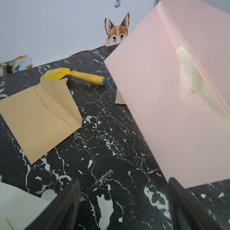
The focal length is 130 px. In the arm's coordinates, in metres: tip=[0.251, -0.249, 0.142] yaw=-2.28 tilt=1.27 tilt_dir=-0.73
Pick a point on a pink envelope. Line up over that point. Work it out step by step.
Pink envelope: pixel (162, 111)
Going straight down, the gripper lands at: (118, 219)
Offset right in the image ≈ 0.050 m
Offset up in the image ≈ 0.085 m
Image right, in the arm's axes = (cos(yaw), sin(yaw)) = (cos(-2.28), sin(-2.28)) = (-0.651, -0.759)
Image up, in the arm's axes = (-sin(yaw), cos(yaw)) = (0.759, -0.651)
Move = offset right · image right + offset up · image up = 0.050 · (-0.651, -0.759) + 0.085 · (0.759, -0.651) = (0.032, -0.093) m
Target = tip + move = (0.251, -0.249) + (0.032, -0.093) = (0.283, -0.342) m
Length of the move = √(0.032² + (-0.093)²) = 0.098 m
Lined up before the move (within 0.02 m)? 0.098 ≥ 0.02, so no
